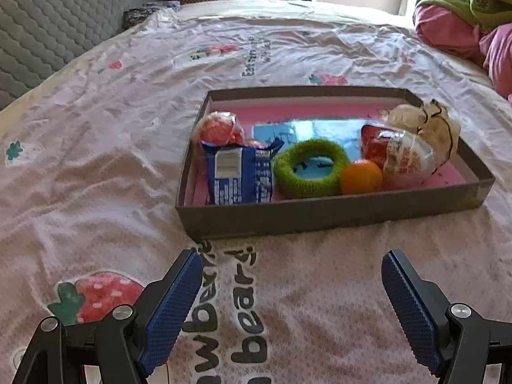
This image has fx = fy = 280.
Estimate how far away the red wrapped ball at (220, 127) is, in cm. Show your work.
Real size ≈ 4.6 cm
Edges: (194, 130), (241, 126)
Apparent size = √((241 − 194)² + (130 − 126)²) = 47 px
Distance from the camera = focal length × real size ÷ apparent size = 280 × 4.6 ÷ 47 = 27.4 cm
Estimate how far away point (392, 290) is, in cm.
10.3
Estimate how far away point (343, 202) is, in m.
0.218
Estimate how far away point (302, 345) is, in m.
0.159
